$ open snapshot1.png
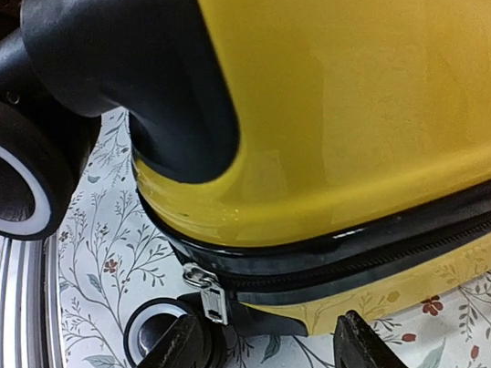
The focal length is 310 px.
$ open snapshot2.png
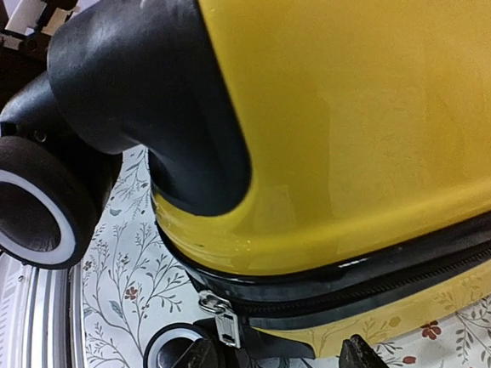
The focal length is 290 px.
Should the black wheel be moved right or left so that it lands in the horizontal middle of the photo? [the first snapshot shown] right
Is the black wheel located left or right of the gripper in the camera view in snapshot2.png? left
